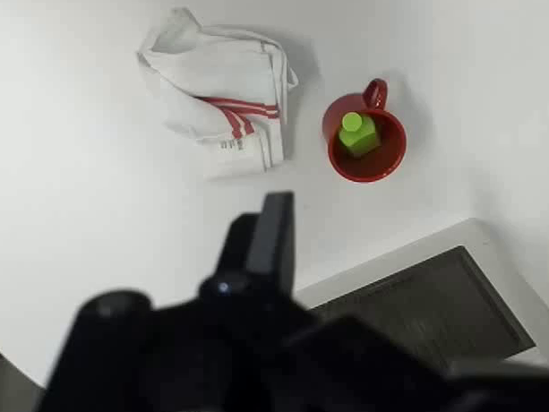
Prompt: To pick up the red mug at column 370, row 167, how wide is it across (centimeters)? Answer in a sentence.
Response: The red mug at column 370, row 167 has a width of 9.6 cm.

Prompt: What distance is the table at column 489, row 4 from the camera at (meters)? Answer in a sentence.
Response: The z-distance from the camera to the table at column 489, row 4 is 0.765 m.

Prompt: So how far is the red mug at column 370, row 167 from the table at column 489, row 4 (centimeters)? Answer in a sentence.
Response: The red mug at column 370, row 167 and the table at column 489, row 4 are 24.4 cm apart.

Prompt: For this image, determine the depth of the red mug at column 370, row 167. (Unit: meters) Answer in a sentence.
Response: The red mug at column 370, row 167 lies at roughly 0.826 m from the camera.

